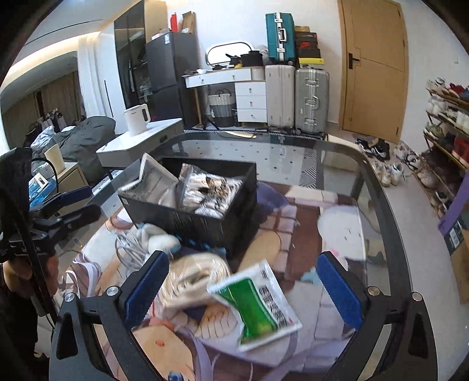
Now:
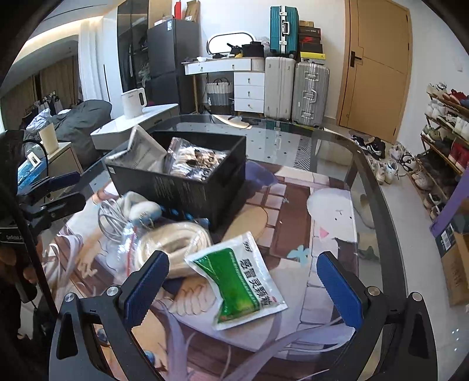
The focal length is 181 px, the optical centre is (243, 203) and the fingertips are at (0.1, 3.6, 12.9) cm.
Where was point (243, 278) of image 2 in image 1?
[262, 304]
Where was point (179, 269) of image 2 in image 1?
[202, 298]
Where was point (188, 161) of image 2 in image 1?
[200, 189]
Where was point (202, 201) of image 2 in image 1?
[219, 234]
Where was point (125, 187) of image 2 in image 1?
[140, 216]
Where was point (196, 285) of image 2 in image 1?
[218, 312]
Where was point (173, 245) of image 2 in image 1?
[195, 277]
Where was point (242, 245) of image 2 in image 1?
[260, 273]
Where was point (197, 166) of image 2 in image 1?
[210, 194]
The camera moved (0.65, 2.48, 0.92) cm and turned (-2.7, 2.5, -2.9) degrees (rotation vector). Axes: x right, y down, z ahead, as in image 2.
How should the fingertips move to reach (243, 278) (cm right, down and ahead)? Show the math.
Same point in image 1: (262, 304)
Lens distortion: too large to triangulate
Estimated depth ~ 15.4 cm
Right of the camera ~ 0.0 cm
Down from the camera ~ 6.8 cm
Offset = (right, down, depth) - fingertips = (0.0, 6.8, 15.4) - (0.1, 3.6, 12.9) = (-0.1, 3.2, 2.5) cm
Between the fingers? no
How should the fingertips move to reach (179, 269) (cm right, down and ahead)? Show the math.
Same point in image 1: (202, 298)
Lens distortion: too large to triangulate
Estimated depth ~ 15.3 cm
Right of the camera ~ -5.9 cm
Down from the camera ~ 6.2 cm
Offset = (right, down, depth) - fingertips = (-5.9, 6.2, 15.3) - (0.1, 3.6, 12.9) = (-6.0, 2.6, 2.4) cm
Between the fingers? no
